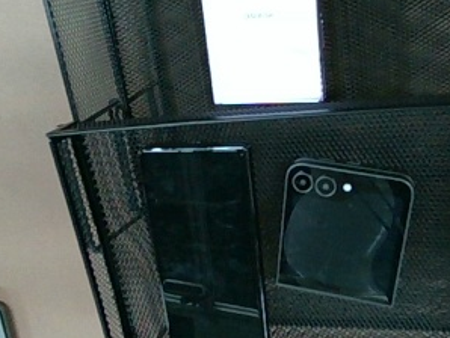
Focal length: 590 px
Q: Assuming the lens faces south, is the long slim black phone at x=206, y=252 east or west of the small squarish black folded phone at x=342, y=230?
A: east
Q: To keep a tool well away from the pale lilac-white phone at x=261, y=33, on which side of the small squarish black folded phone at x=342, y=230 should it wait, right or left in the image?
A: right
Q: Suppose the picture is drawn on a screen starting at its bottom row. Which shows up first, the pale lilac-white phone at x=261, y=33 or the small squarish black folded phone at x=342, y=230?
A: the small squarish black folded phone
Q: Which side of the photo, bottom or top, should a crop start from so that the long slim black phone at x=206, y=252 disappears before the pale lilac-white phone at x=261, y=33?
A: bottom
